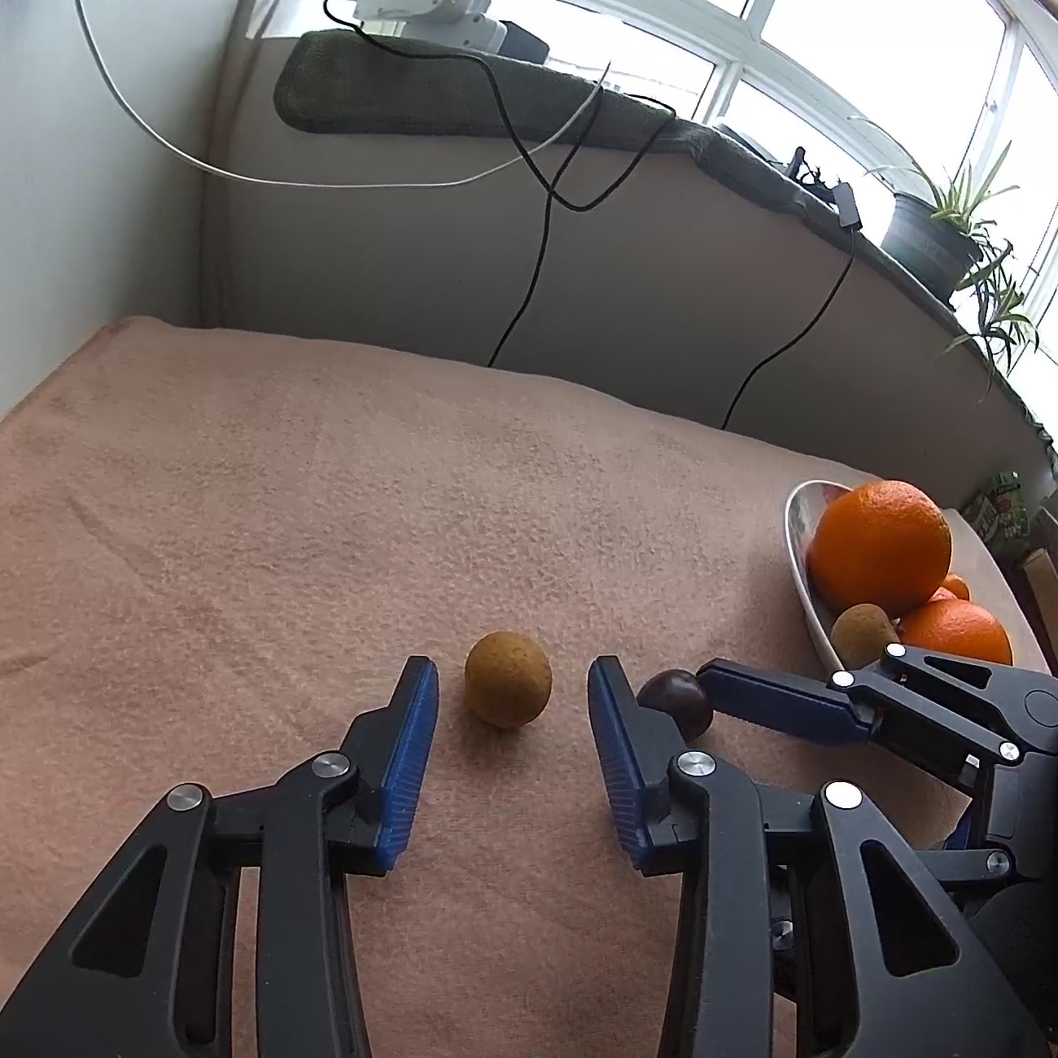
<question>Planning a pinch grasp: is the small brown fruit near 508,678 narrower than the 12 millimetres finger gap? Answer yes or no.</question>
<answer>no</answer>
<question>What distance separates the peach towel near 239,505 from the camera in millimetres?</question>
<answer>157 millimetres</answer>
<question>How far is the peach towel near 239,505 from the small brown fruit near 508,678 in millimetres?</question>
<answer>111 millimetres</answer>
